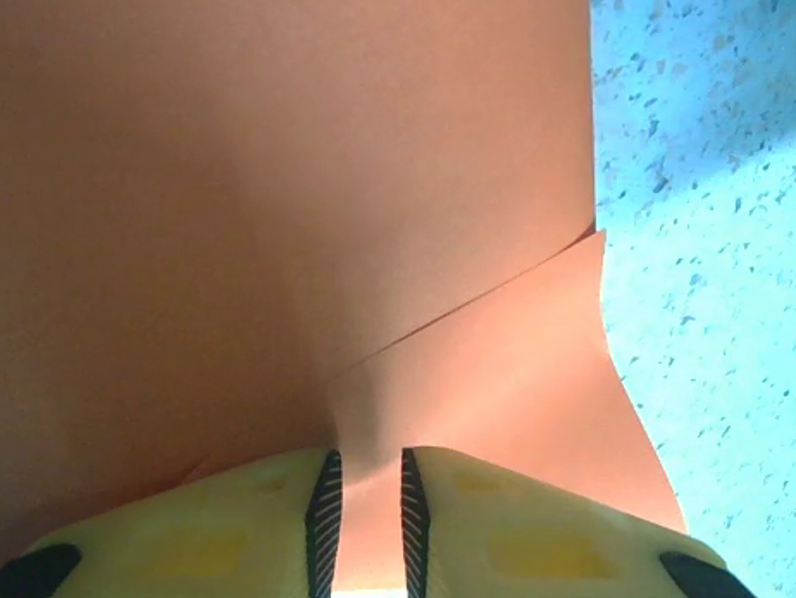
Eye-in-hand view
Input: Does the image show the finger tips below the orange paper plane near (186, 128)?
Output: yes
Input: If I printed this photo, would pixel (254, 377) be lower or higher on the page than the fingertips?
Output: higher
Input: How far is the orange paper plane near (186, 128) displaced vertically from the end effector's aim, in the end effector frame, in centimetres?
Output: up: 5.2
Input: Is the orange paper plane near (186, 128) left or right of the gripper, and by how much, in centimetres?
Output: left: 1.7
